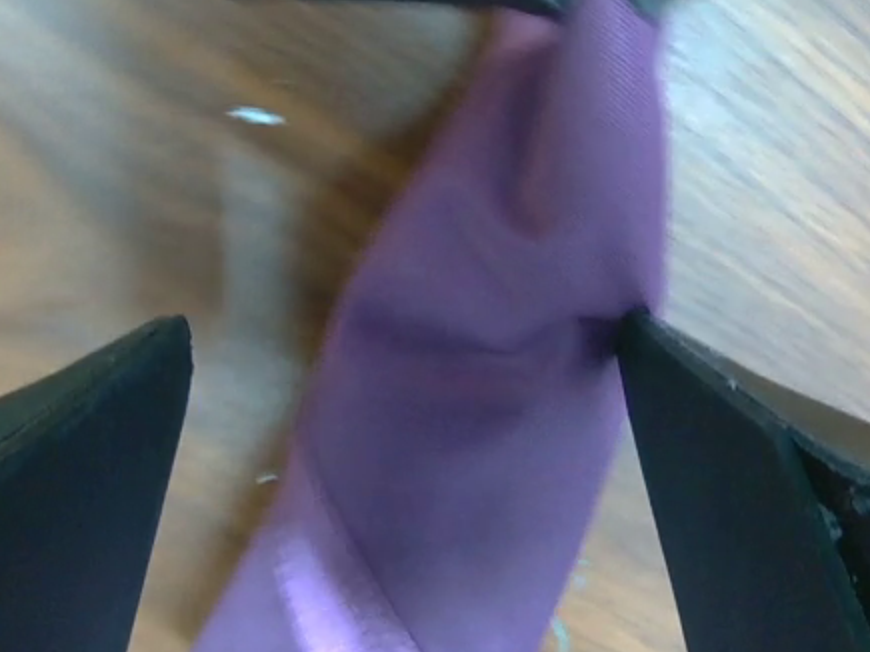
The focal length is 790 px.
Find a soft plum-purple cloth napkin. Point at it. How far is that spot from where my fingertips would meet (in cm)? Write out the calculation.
Where the fingertips would meet: at (402, 331), depth ≈ 14.9 cm
Soft plum-purple cloth napkin: at (405, 569), depth ≈ 15.2 cm
Ahead = object depth − fingertip depth = 15.2 − 14.9 = 0.3 cm
Right of the fingertips ≈ 0.0 cm
Down from the fingertips ≈ 4.7 cm
Total distance = √(ahead² + right² + down²) = √(0.3² + 0.0² + 4.7²) = 4.7 cm
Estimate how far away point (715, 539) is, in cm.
10.4
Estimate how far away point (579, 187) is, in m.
0.149
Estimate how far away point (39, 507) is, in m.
0.090
